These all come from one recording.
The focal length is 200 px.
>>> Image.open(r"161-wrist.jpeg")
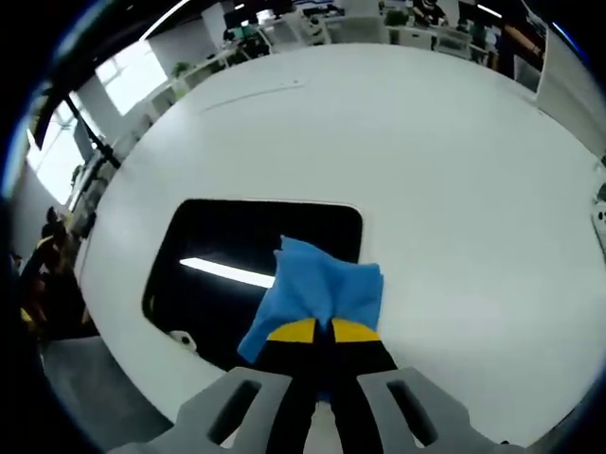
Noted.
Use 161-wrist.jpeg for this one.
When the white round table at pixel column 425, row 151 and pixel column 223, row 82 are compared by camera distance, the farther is pixel column 223, row 82.
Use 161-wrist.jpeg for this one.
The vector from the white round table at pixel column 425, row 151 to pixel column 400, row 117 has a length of 3.0 inches.
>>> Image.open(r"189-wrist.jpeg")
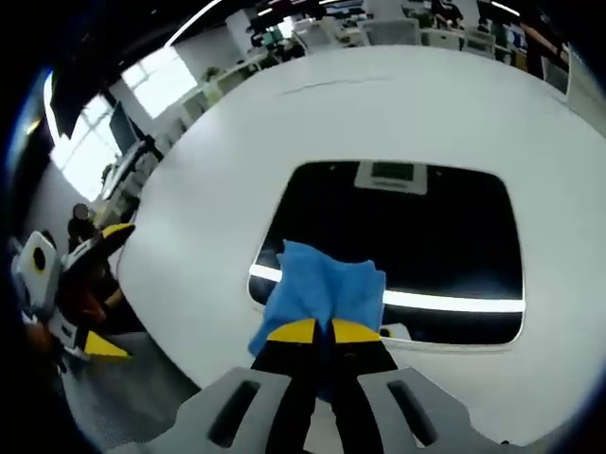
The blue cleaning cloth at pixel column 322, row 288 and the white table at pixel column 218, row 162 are 12.4 inches apart.
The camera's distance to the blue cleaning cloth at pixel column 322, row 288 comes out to 4.6 inches.
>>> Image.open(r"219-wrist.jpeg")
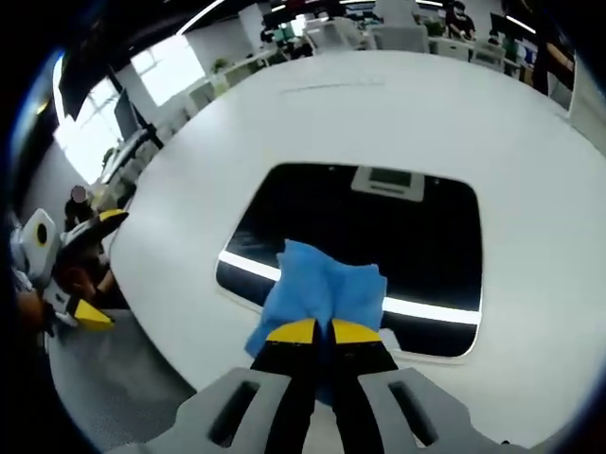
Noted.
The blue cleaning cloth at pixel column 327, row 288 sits 4.6 inches from the camera.
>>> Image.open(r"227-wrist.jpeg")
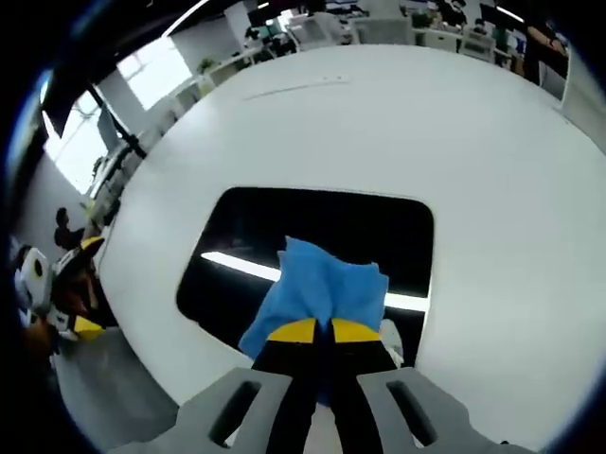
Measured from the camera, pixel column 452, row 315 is 4.3 inches away.
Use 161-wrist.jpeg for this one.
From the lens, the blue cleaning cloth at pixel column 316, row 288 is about 4.6 inches away.
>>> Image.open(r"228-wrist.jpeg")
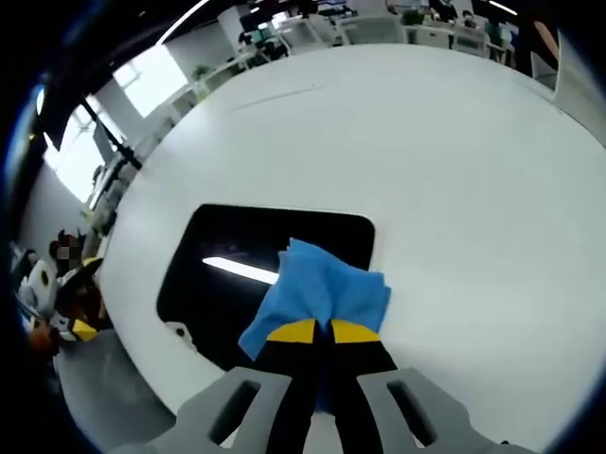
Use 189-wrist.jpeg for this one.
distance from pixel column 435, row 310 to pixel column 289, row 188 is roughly 6.9 inches
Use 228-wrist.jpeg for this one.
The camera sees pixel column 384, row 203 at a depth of 6.5 inches.
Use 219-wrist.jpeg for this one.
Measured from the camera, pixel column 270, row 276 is 6.3 inches away.
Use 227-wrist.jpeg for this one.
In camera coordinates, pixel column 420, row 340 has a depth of 4.2 inches.
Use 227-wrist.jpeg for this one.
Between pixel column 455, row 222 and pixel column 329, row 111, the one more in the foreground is pixel column 455, row 222.
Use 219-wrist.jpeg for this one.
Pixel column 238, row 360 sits 5.2 inches from the camera.
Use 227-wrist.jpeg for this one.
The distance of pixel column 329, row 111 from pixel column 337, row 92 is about 3.2 inches.
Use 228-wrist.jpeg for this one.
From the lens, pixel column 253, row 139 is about 11.5 inches away.
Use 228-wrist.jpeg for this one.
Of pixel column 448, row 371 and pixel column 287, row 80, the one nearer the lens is pixel column 448, row 371.
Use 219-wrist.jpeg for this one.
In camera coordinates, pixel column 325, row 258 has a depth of 5.1 inches.
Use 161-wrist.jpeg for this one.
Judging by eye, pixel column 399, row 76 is 12.2 inches from the camera.
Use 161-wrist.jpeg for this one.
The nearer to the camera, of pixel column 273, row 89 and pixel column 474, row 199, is pixel column 474, row 199.
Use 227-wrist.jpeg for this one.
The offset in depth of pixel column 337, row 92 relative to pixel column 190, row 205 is 2.2 inches.
